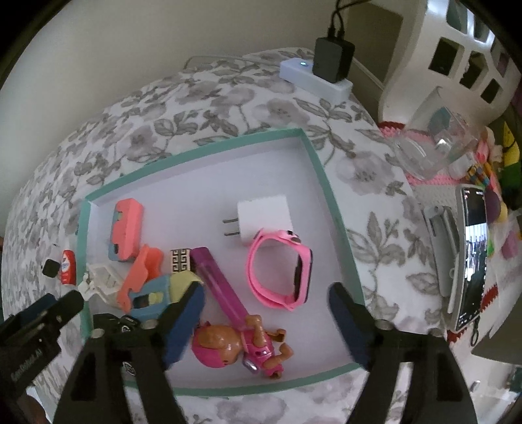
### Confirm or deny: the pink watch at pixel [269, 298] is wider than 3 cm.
yep

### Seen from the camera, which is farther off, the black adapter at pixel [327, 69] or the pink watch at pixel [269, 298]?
the black adapter

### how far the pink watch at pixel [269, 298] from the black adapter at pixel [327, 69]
29 cm

